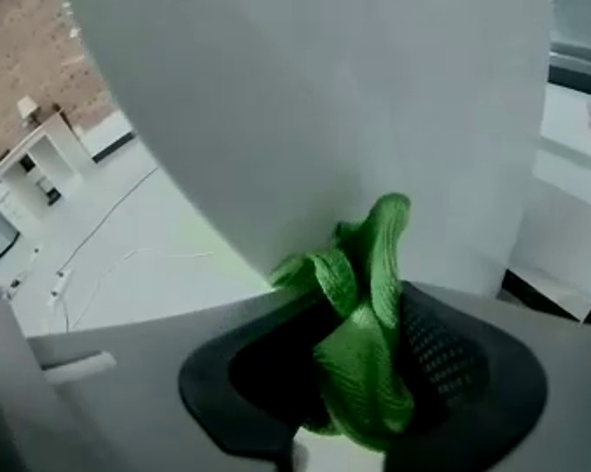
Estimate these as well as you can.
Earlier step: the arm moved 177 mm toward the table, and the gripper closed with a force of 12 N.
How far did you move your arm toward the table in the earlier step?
177 mm.
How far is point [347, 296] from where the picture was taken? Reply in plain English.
The camera's distance to point [347, 296] comes out to 10.1 cm.
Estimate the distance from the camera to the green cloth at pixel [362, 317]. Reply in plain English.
From where the picture was taken, the green cloth at pixel [362, 317] is about 9.7 cm away.
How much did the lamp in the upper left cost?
I can't tell from the photo.
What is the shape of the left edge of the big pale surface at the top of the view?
It is a smooth, curved edge.
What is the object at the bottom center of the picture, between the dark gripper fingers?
A green cloth.
